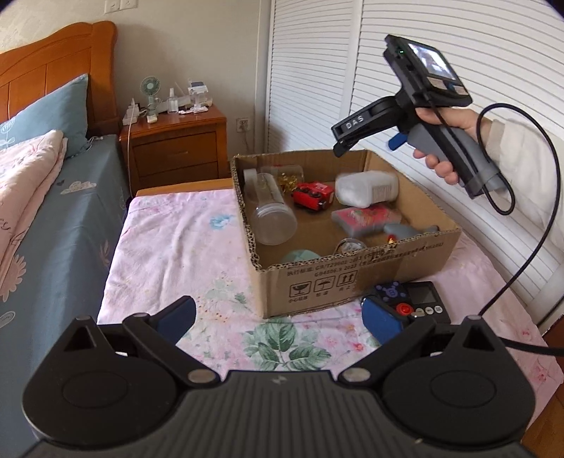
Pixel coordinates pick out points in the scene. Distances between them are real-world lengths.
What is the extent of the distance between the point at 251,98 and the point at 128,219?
4.308 ft

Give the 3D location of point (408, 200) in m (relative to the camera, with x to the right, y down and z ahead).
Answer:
(0.198, -0.055, 0.364)

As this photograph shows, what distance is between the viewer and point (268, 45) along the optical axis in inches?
47.15

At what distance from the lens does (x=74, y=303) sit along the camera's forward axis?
36.5cm

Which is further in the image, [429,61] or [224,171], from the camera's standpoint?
[224,171]

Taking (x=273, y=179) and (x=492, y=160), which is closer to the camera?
(x=492, y=160)

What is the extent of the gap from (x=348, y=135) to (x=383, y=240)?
15.2 centimetres

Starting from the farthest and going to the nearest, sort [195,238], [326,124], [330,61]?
1. [326,124]
2. [330,61]
3. [195,238]

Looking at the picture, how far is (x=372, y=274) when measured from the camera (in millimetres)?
258

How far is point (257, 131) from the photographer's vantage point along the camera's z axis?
1.55m

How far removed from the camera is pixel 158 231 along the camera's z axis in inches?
14.19

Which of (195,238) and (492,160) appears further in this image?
(195,238)

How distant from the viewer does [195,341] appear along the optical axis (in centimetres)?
23.7

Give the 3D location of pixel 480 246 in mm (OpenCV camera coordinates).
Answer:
(460, 23, 468)

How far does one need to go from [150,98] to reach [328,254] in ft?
3.92

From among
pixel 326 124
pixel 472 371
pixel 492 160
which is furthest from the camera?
pixel 326 124

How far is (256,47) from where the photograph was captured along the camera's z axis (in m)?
1.21

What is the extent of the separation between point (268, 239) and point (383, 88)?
1.978 feet

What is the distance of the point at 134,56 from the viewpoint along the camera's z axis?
0.96 meters

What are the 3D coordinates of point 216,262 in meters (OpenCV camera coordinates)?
(-0.078, 0.033, 0.321)

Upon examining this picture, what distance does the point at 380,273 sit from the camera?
26.2cm

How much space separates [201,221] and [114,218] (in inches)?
22.86

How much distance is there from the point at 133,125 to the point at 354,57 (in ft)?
3.12
